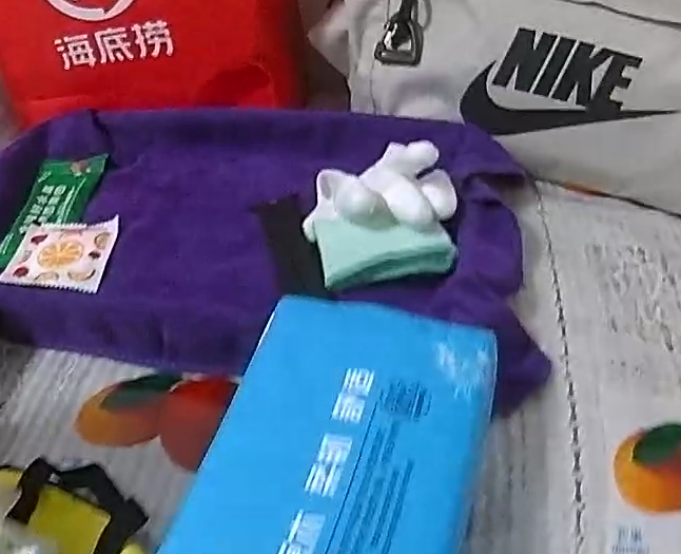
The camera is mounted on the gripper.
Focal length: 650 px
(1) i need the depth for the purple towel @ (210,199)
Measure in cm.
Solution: 42.0 centimeters
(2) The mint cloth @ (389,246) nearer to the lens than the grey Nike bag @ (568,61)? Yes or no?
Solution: yes
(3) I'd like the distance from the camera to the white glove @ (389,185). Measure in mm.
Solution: 342 millimeters
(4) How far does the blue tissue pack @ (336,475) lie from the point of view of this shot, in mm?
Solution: 189 millimeters
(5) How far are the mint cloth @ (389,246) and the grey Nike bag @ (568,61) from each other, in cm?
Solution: 18.2 centimeters
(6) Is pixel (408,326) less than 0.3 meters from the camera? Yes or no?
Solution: yes
